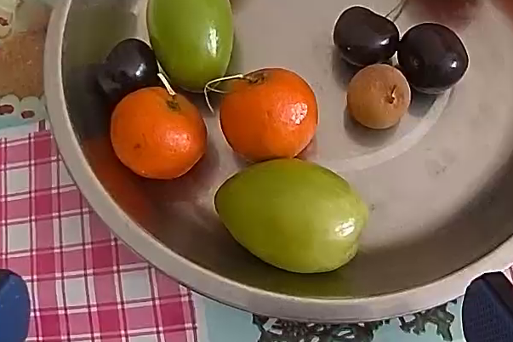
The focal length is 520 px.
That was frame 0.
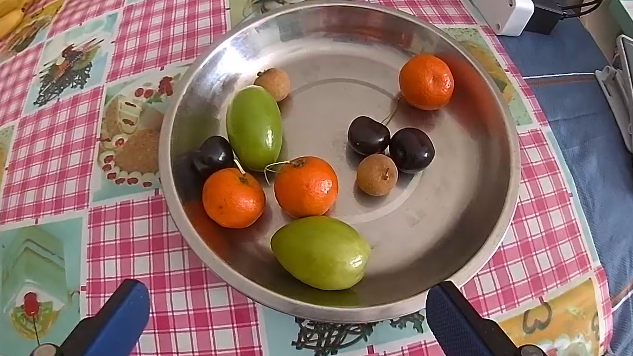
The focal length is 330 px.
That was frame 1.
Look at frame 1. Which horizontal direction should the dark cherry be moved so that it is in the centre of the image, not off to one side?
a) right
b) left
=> a
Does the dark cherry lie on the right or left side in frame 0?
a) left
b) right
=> b
